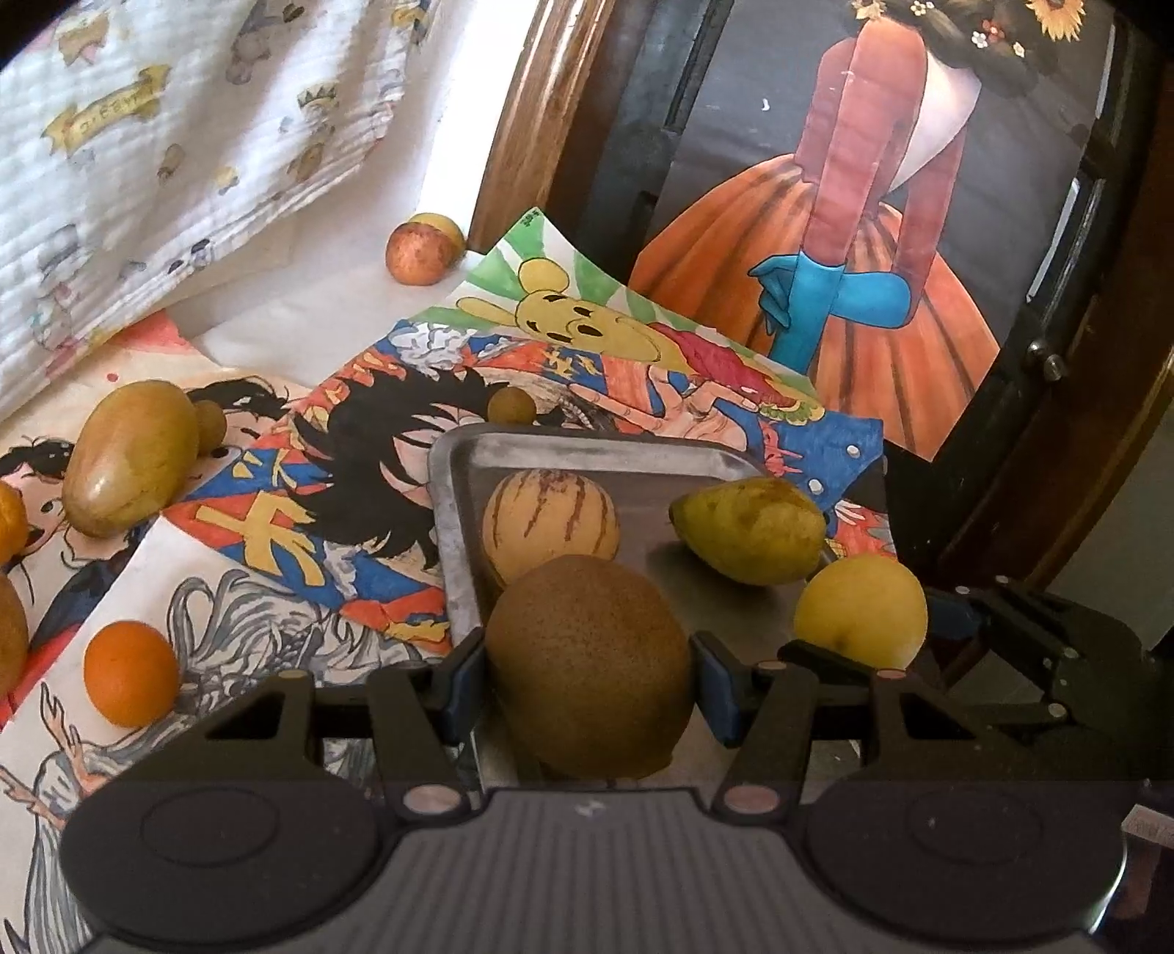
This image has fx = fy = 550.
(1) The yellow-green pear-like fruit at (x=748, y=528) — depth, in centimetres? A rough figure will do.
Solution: 23cm
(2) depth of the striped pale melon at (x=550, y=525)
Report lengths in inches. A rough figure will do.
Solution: 7in
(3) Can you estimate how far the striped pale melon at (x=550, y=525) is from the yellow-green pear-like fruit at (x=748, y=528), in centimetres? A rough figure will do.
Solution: 9cm
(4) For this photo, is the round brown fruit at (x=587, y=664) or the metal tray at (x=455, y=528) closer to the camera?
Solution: The round brown fruit
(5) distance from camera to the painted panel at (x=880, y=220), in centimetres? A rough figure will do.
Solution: 62cm
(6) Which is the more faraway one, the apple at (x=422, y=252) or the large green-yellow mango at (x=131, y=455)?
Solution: The apple
